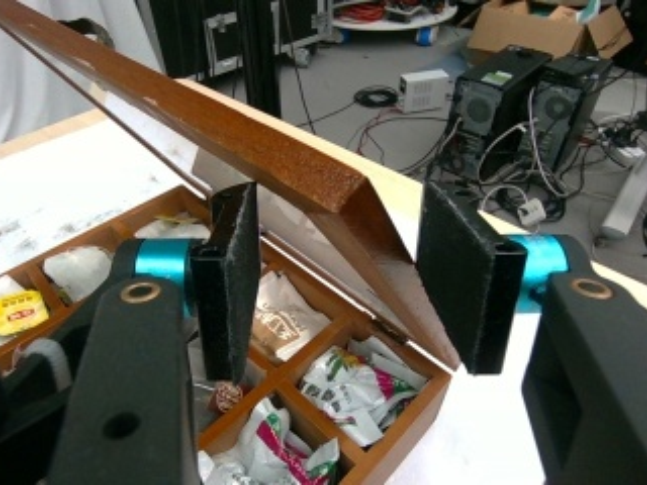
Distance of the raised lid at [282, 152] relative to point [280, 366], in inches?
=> 6.3
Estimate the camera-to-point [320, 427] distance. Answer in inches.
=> 8.2
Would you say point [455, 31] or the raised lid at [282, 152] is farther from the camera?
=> point [455, 31]
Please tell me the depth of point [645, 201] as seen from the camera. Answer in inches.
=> 58.7
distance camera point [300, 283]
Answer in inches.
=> 10.9
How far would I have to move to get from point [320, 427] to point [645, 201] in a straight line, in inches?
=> 66.3
